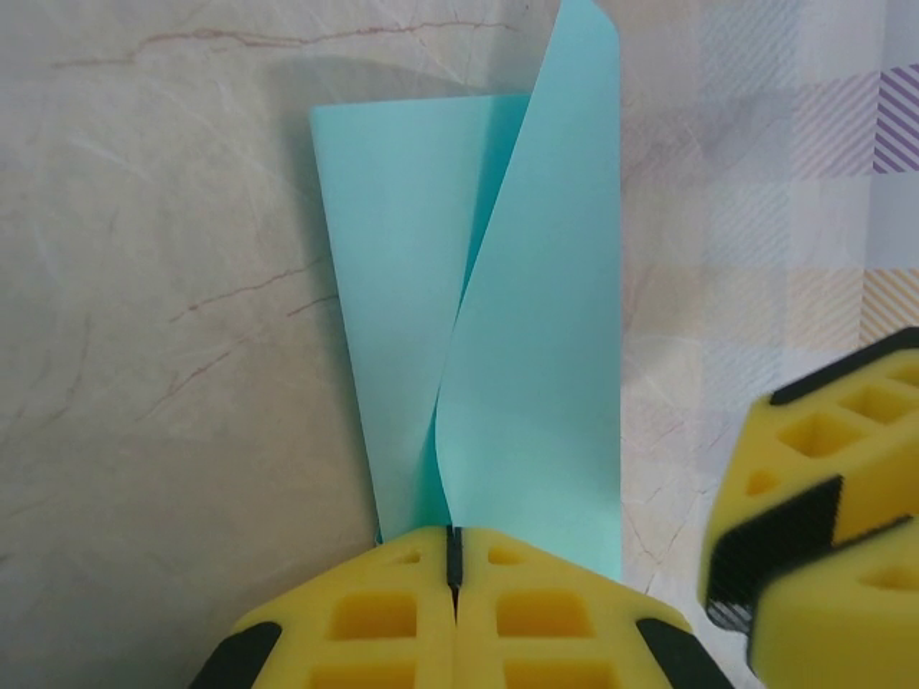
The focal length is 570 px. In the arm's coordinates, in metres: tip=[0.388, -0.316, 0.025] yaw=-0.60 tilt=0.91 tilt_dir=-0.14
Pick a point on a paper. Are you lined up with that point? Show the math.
Paper: at (483, 345)
Going straight down, the gripper lands at: (431, 549)
Error right in the image: about 0.008 m
Error up in the image: about 0.034 m
Image right, in the arm's axes = (cos(yaw), sin(yaw)) = (cos(-0.60), sin(-0.60)) = (0.825, -0.565)
Image up, in the arm's axes = (-sin(yaw), cos(yaw)) = (0.565, 0.825)
Move = error right * image right + error up * image up = 0.008 * (0.825, -0.565) + 0.034 * (0.565, 0.825) = (0.026, 0.024) m
Target = tip + move = (0.388, -0.316) + (0.026, 0.024) = (0.414, -0.292) m
Distance to move = sqrt(0.026^2 + 0.024^2) = 0.035 m
Lined up (within 0.02 m)? 0.035 >= 0.02, so no
